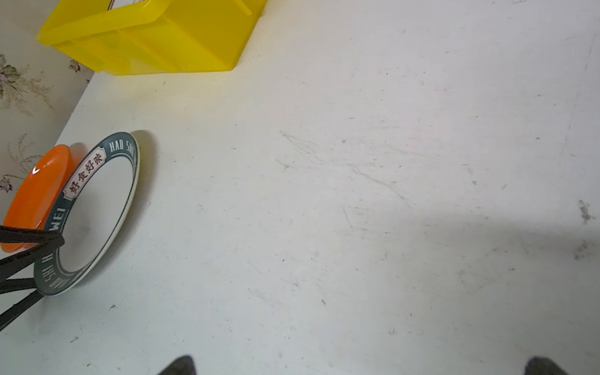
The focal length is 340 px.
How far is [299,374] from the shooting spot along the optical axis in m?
0.21

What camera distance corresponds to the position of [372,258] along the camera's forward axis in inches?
8.05

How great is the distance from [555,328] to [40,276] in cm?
49.6

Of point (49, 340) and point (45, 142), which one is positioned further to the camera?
point (45, 142)

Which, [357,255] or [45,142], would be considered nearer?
[357,255]

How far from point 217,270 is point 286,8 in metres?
0.26

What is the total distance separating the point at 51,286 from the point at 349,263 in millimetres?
354

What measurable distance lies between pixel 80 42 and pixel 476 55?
486 millimetres

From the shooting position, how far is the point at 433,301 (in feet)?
0.57

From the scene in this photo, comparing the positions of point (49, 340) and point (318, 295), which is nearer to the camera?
point (318, 295)

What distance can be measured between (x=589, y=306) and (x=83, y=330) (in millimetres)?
411

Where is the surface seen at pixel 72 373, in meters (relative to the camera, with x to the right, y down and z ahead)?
(-0.198, 0.156, 0.352)

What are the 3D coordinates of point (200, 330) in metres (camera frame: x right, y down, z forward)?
(-0.070, 0.098, 0.272)

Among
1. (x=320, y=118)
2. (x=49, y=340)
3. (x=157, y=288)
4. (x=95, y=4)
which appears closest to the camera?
(x=320, y=118)

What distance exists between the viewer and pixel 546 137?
164mm

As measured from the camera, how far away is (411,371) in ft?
0.55

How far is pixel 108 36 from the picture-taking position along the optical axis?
426mm

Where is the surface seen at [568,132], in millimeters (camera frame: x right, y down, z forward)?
(140, -27, 158)

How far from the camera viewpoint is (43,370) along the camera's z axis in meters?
0.39

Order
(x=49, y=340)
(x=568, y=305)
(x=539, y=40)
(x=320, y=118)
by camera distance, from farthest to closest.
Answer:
(x=49, y=340), (x=320, y=118), (x=539, y=40), (x=568, y=305)

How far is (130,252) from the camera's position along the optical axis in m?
0.37

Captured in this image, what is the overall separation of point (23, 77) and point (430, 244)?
2.489 feet

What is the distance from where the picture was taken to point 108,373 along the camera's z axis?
32.1 centimetres
